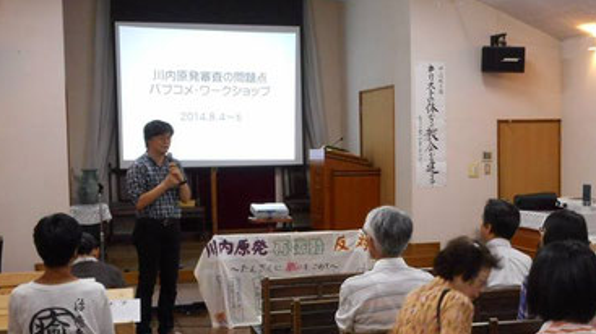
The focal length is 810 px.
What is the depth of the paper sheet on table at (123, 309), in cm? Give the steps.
Edges: (111, 310), (140, 310)
Actual size ≈ 12.7 cm
Size in pixels = 140 - 111 = 29 px
Depth = focal length * actual size / size in pixels = 810 * 12.7 / 29 = 354.7 cm
